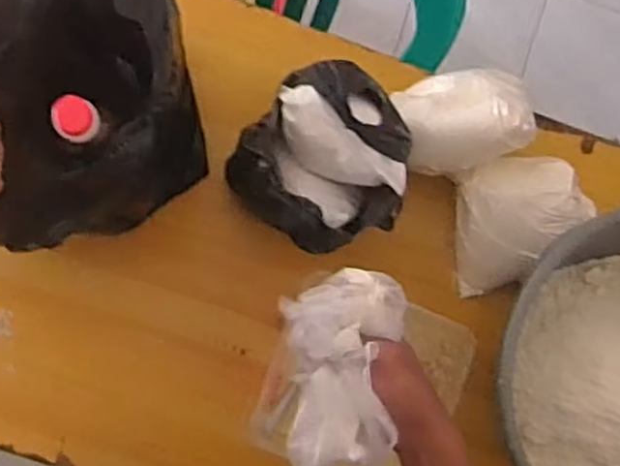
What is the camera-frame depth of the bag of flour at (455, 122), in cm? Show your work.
Edge pixels: (408, 158), (536, 126)
Physical size across the view ~ 14.8 cm
Size in pixels = sqrt((536 - 408)**2 + (158 - 126)**2) = 132 px
Focal length ~ 720 px
Depth = focal length * physical size / size in pixels = 720 * 14.8 / 132 = 80.7 cm
